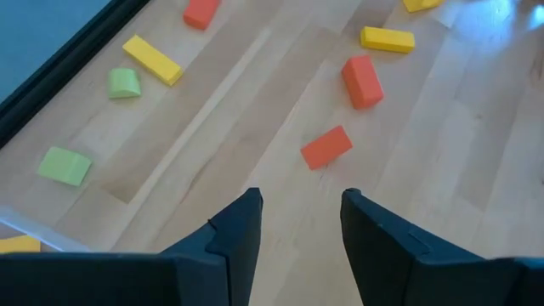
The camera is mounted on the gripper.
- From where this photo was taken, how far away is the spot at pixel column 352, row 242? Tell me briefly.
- 9.0 cm from the camera.
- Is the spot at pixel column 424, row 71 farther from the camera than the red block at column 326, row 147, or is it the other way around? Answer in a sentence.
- The spot at pixel column 424, row 71 is the more distant one.
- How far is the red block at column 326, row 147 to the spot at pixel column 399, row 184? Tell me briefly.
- Somewhere around 10.9 cm.
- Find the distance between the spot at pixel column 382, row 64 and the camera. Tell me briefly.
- Roughly 39.7 cm.
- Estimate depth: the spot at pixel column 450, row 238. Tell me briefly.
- Close to 33.7 cm.
